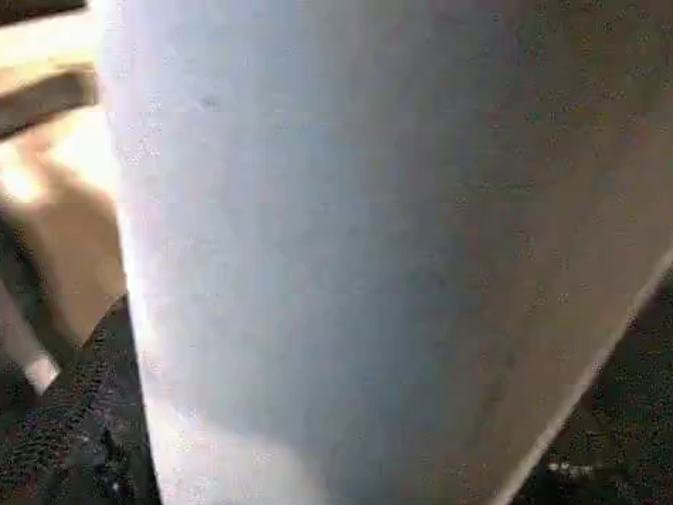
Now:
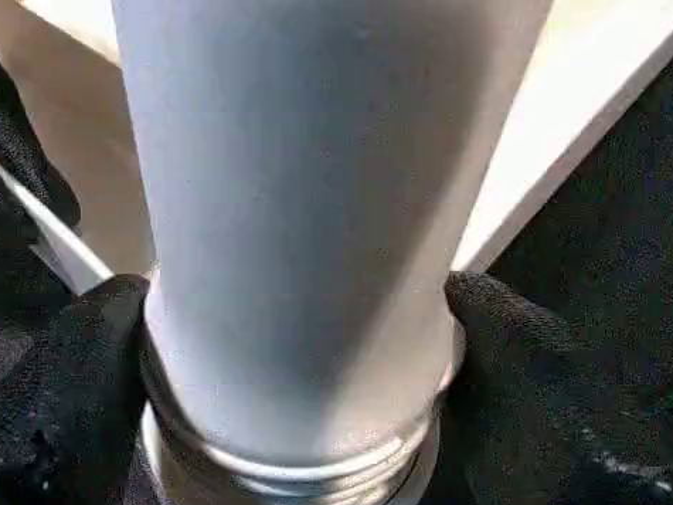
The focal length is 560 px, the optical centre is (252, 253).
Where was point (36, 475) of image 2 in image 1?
on the gripper
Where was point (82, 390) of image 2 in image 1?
on the gripper
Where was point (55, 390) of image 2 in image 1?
on the gripper
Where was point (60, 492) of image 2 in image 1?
on the gripper
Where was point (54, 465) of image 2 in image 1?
on the gripper
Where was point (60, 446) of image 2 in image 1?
on the gripper
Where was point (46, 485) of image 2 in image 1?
on the gripper
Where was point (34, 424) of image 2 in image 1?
on the gripper
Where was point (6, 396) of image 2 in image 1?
on the gripper
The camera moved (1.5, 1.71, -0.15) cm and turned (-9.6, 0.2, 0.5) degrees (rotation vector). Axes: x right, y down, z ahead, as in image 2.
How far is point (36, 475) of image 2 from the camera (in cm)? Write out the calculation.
Same point in image 1: it moves with the camera, so can't triangulate
Estimated depth ≈ 5.8 cm
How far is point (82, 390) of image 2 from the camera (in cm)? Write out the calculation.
Same point in image 1: it moves with the camera, so can't triangulate
Estimated depth ≈ 6.8 cm
